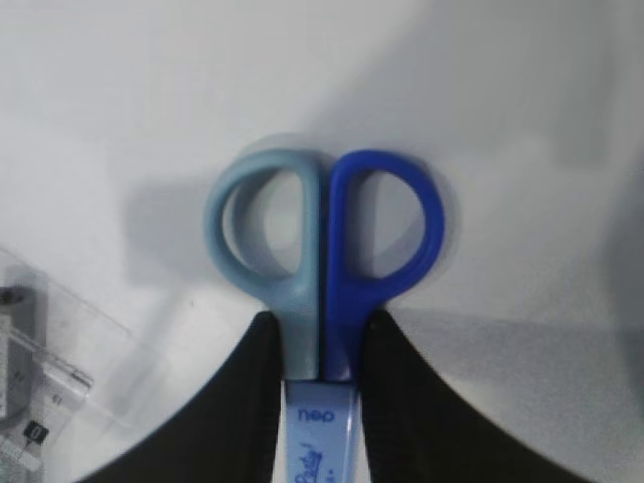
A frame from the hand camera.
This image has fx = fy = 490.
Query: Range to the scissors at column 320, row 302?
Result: about 0.112 m
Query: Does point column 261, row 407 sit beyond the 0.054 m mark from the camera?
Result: yes
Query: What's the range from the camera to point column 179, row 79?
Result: about 0.108 m
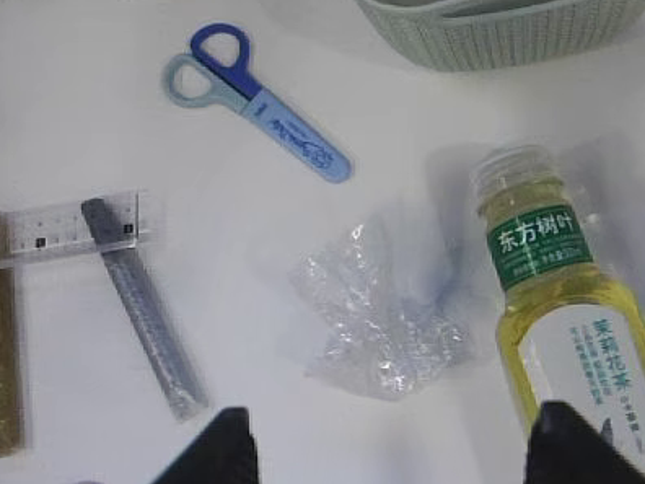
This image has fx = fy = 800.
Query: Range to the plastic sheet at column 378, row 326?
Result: about 0.388 m
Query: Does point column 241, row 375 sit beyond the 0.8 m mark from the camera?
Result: no
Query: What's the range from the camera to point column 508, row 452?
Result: about 0.360 m
